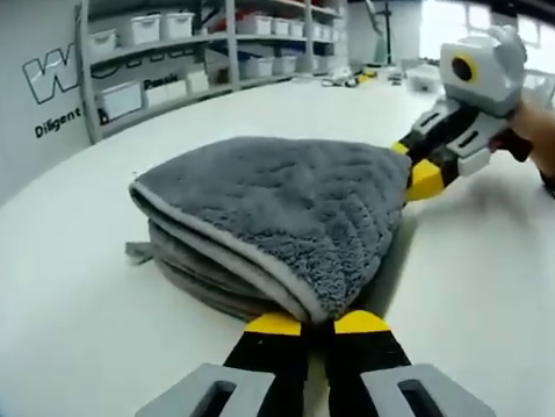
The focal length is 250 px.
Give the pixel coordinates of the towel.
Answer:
(274, 211)

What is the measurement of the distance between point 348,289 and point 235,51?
2754 millimetres

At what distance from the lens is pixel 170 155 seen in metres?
0.424

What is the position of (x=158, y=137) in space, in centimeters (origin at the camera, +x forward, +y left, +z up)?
(57.1, 31.5, 17.7)

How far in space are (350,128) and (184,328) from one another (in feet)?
1.408

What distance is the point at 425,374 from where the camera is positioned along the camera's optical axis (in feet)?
0.172

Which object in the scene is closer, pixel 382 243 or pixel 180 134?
pixel 382 243

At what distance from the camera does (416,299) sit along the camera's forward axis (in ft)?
0.429

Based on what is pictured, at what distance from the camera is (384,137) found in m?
0.383

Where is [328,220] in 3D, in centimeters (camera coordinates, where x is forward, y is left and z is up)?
(11.8, -2.4, -0.6)

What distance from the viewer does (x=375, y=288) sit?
146mm

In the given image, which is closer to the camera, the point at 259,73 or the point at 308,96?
the point at 308,96

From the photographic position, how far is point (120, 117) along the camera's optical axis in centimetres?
189.9

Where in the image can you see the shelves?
[199, 31]

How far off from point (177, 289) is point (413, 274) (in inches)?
6.60

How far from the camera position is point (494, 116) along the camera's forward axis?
0.487ft

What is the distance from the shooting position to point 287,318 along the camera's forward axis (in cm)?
9.9

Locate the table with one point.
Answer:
(65, 304)

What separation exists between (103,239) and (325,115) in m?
0.512

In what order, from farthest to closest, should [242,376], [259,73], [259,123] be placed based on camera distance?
[259,73] > [259,123] > [242,376]
